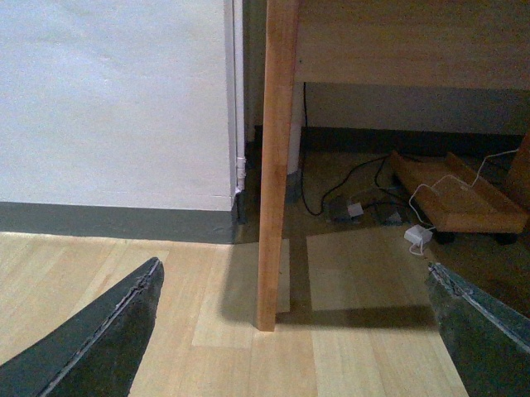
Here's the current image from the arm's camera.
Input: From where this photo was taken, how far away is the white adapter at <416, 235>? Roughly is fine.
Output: Approx. 0.98 meters
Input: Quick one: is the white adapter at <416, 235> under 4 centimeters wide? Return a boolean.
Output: False
